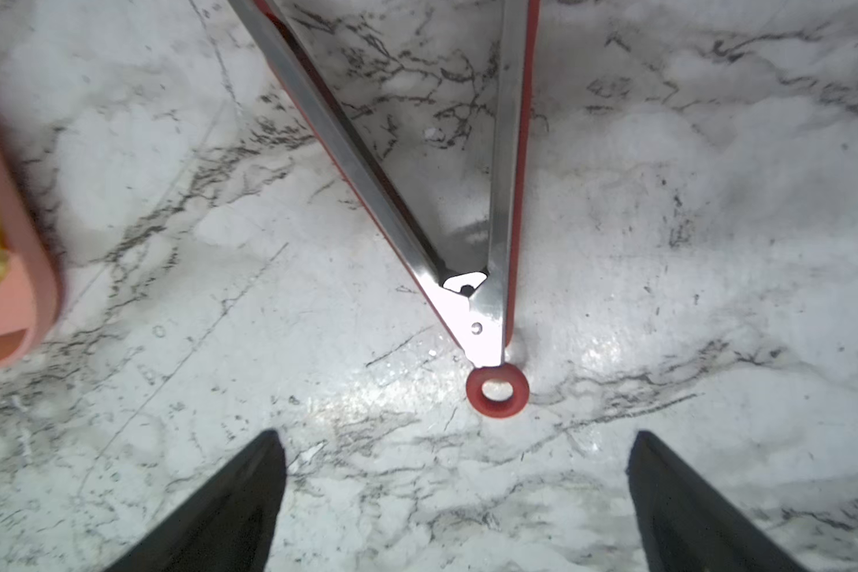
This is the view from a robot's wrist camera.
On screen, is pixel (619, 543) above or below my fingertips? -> Below
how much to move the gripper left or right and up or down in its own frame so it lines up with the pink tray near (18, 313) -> Left: 195 mm and down: 20 mm
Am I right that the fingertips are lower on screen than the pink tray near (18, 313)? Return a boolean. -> True
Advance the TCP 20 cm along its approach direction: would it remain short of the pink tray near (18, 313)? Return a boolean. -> False
